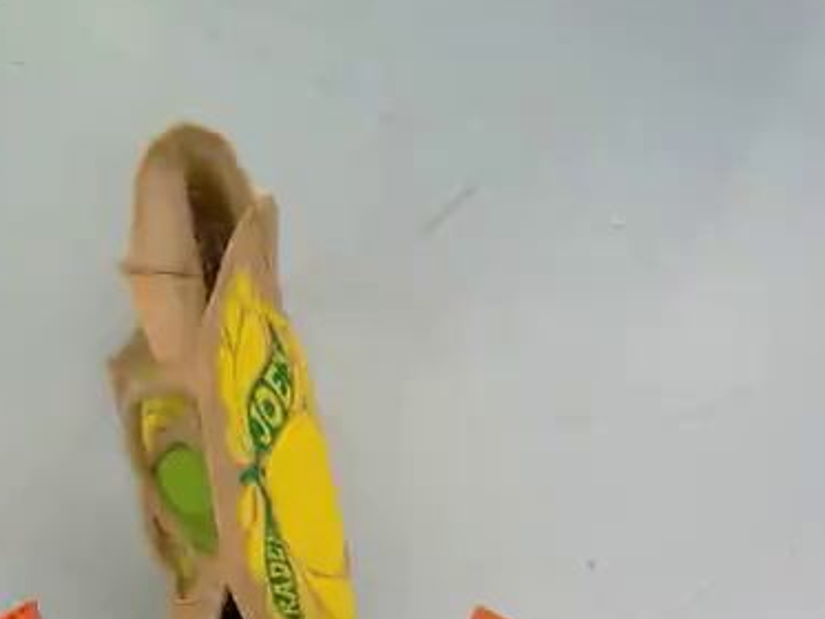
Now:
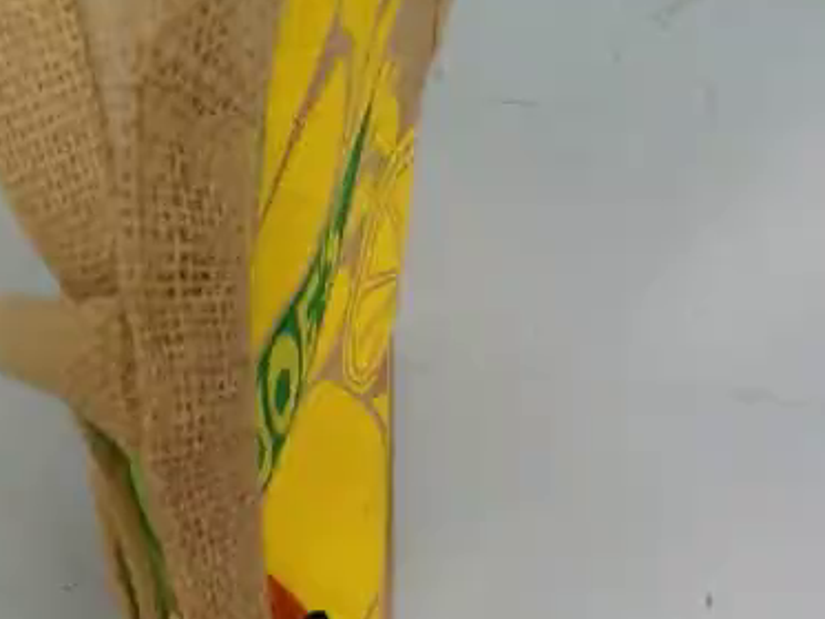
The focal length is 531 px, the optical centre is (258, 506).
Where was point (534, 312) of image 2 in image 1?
[400, 393]
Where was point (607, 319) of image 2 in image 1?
[446, 390]
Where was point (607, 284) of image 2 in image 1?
[439, 370]
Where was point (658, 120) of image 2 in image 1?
[439, 281]
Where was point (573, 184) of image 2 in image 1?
[401, 321]
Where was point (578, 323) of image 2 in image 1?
[429, 395]
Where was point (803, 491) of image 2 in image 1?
[624, 474]
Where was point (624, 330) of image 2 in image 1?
[460, 394]
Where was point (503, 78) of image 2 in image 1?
[346, 278]
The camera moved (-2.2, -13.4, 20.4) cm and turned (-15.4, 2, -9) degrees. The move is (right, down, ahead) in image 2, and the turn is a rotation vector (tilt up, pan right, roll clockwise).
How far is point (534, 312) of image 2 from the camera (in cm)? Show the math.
In image 1: (400, 393)
Lens distortion: small
Corrected for the turn = (400, 393) rotated by (15.4, -2, 9) degrees = (422, 259)
Disparity in x = 422 - 534 = -112 px
Pixels from centre = 422 - 258 = 164 px
Depth = (focal length * move right - pixels from centre * move ahead) / disparity = (531 * (-2.2) - 164 * 20.4) / (-112) = (-1168.2 - 3345.6) / (-112) = -4513.8 / (-112) = 40.3 cm
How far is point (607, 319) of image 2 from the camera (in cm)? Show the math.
In image 1: (446, 390)
Lens distortion: small
Corrected for the turn = (446, 390) rotated by (15.4, -2, 9) degrees = (471, 264)
Disparity in x = 471 - 607 = -136 px
Pixels from centre = 471 - 258 = 213 px
Depth = (focal length * move right - pixels from centre * move ahead) / disparity = (531 * (-2.2) - 213 * 20.4) / (-136) = (-1168.2 - 4345.2) / (-136) = -5513.4 / (-136) = 40.5 cm
